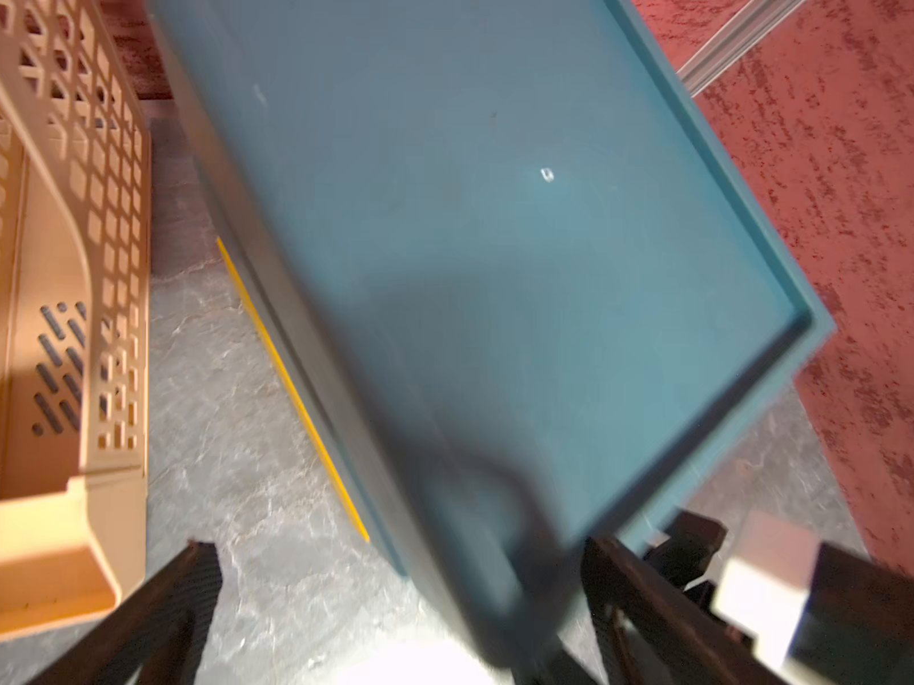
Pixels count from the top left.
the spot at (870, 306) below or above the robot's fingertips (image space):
above
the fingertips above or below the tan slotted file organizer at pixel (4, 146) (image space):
below
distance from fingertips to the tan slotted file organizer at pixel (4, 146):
37 cm
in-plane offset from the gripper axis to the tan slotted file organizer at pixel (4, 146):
27 cm left / 8 cm up
